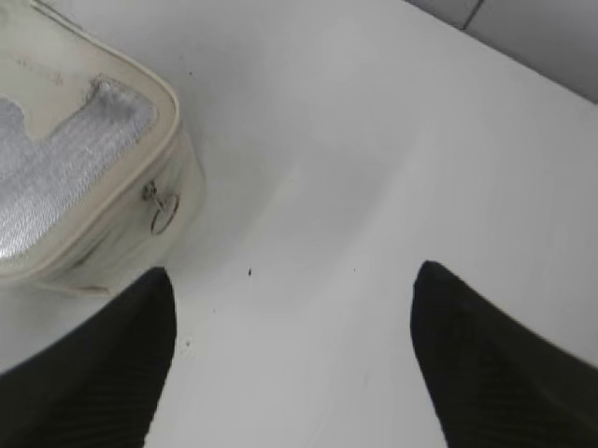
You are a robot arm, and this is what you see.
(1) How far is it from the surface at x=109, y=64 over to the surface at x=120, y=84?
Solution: The straight-line distance between the surface at x=109, y=64 and the surface at x=120, y=84 is 0.6 inches.
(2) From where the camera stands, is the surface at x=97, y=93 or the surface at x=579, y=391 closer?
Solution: Depth-wise, of the surface at x=97, y=93 and the surface at x=579, y=391, the nearer is the surface at x=579, y=391.
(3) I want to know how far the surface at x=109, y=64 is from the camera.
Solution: The camera sees the surface at x=109, y=64 at a depth of 11.6 inches.
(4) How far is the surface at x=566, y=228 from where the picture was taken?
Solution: The z-distance from the camera to the surface at x=566, y=228 is 14.4 inches.
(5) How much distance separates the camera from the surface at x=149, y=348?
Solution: The depth of the surface at x=149, y=348 is 3.9 inches.
